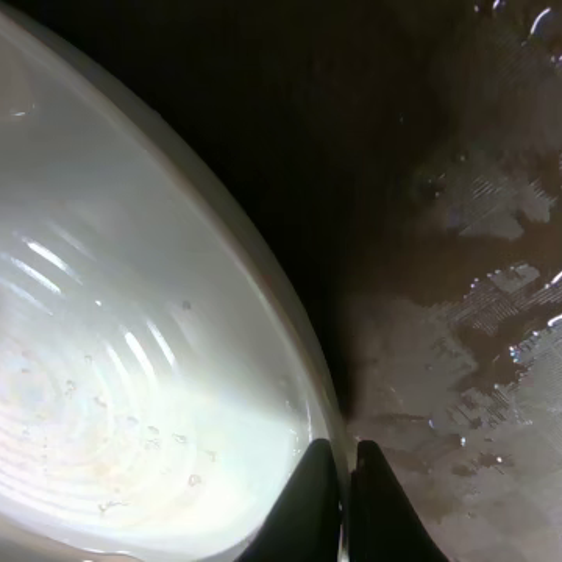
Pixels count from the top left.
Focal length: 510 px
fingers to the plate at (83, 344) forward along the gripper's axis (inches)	1.0
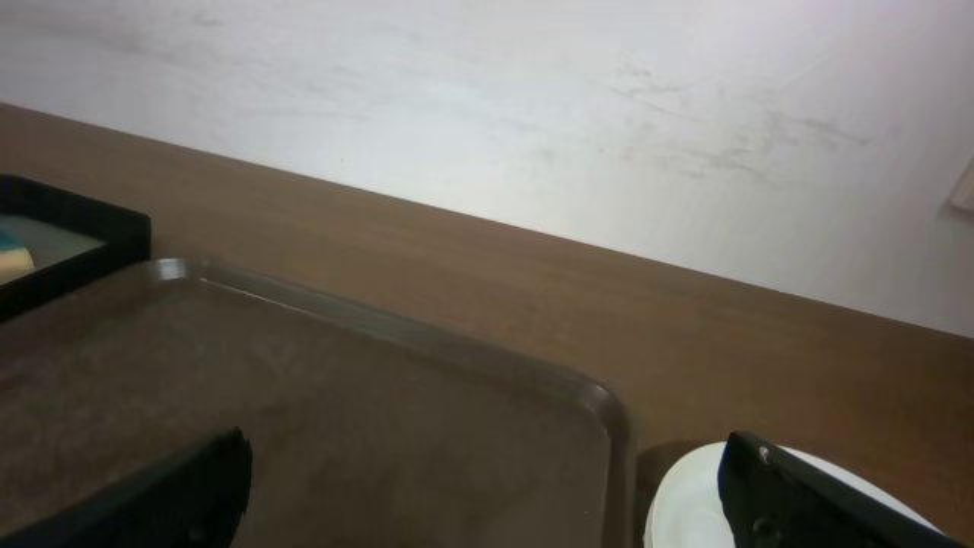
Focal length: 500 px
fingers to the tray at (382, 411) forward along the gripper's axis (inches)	7.2
